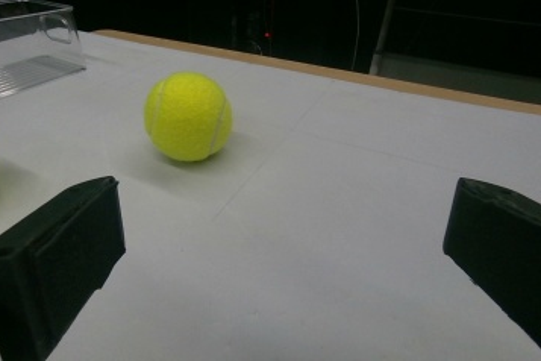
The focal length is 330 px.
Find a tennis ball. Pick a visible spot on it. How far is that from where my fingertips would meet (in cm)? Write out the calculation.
Where the fingertips would meet: pixel (281, 198), depth ≈ 11.2 cm
Tennis ball: pixel (188, 106), depth ≈ 22.1 cm
Ahead = object depth − fingertip depth = 22.1 − 11.2 = 10.9 cm
Right of the fingertips ≈ -5.4 cm
Down from the fingertips ≈ -5.5 cm
Straight-line distance = √(ahead² + right² + down²) = √(10.9² + (-5.4)² + (-5.5)²) = 13.3 cm
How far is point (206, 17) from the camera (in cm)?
145.4
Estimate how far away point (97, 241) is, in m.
0.07
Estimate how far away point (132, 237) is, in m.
0.20
